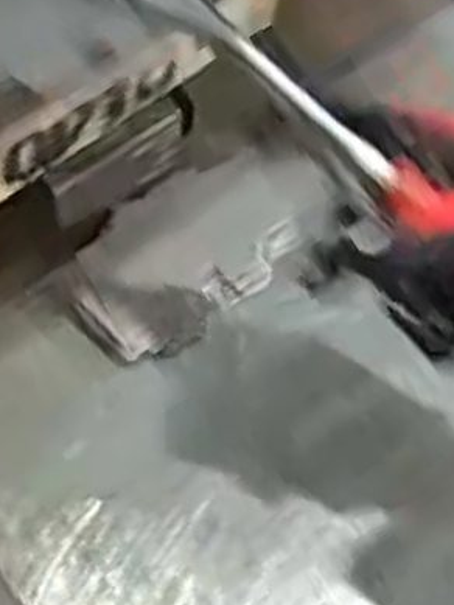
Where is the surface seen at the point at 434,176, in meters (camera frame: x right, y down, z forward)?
(0.072, -0.044, 0.408)

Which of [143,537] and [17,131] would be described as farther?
[143,537]

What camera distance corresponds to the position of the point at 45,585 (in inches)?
21.87

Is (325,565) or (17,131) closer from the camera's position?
(17,131)

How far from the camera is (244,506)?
579mm

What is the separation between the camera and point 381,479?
0.591m

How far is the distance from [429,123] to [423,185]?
0.91 inches

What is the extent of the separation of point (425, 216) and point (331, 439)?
0.214 meters

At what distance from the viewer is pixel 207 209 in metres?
0.644

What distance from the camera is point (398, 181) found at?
1.340 feet

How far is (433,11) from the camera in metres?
0.703

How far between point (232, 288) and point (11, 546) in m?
0.163

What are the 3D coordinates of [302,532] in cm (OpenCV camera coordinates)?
(3.5, 10.8, 57.6)

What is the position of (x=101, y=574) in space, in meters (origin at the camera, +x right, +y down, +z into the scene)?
(-0.058, 0.125, 0.560)

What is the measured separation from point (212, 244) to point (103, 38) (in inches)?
8.64

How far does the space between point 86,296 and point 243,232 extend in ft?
0.316

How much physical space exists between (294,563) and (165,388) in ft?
0.334

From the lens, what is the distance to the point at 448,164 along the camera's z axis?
1.337ft

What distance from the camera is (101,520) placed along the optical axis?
1.862ft

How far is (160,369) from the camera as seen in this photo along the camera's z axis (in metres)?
0.586
